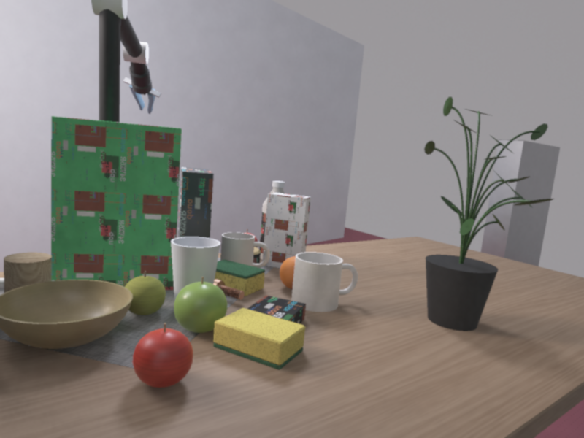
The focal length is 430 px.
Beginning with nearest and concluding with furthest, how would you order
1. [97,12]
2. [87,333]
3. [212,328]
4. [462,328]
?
1. [87,333]
2. [212,328]
3. [462,328]
4. [97,12]

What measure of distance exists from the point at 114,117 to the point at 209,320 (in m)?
0.523

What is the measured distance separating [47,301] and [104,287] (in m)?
0.077

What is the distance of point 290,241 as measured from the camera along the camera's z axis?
0.985 meters

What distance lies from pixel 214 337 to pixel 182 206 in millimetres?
330

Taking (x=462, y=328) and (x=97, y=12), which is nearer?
(x=462, y=328)

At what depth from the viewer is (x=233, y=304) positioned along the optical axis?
0.751 meters

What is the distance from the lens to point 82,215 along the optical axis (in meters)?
0.732

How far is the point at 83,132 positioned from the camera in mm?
711

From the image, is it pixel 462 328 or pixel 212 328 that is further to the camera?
pixel 462 328

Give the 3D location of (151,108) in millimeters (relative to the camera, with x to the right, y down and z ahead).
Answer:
(-447, -352, 1368)

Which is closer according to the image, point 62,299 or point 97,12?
point 62,299

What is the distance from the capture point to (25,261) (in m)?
0.609

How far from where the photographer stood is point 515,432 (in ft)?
1.494

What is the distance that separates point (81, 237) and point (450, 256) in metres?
0.657

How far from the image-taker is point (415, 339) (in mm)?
668

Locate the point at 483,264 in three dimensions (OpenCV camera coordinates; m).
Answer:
(0.333, 0.079, 0.748)

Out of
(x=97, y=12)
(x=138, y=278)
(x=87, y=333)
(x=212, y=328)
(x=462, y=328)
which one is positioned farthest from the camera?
(x=97, y=12)

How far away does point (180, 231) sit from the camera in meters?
0.839

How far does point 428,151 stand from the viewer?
749mm

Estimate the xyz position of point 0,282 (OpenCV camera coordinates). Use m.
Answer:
(-0.485, 0.106, 0.715)

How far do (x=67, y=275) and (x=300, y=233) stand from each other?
47.3 cm

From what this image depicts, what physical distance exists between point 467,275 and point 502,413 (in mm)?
244
